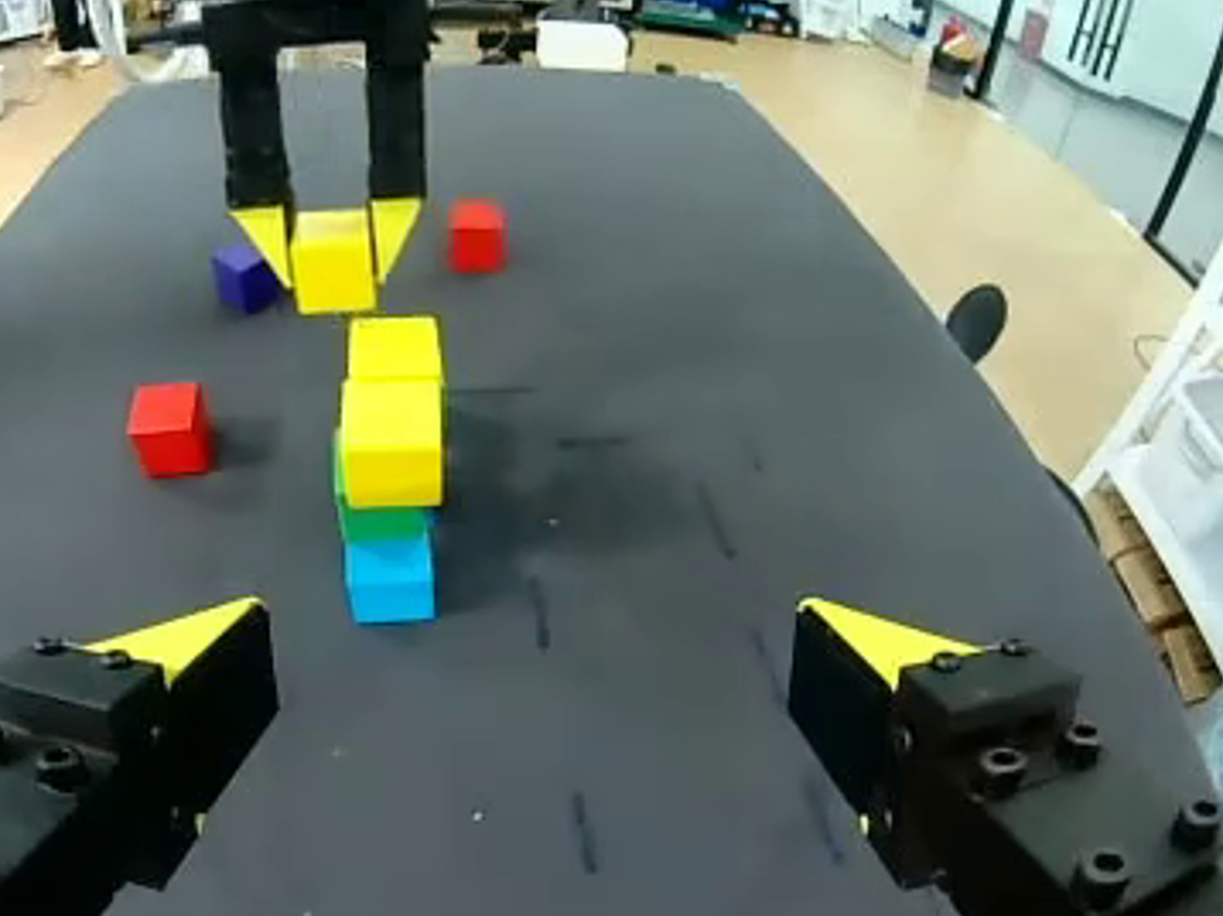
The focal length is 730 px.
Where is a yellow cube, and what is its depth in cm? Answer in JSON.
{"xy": [387, 415], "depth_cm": 21.6}
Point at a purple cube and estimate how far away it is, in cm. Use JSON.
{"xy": [244, 278], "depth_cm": 36.8}
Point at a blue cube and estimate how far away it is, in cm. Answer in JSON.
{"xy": [387, 572], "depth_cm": 24.0}
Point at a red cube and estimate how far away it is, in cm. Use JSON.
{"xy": [169, 425], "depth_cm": 27.5}
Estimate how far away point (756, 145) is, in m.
0.64
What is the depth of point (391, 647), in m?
0.24
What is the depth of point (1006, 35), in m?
3.52
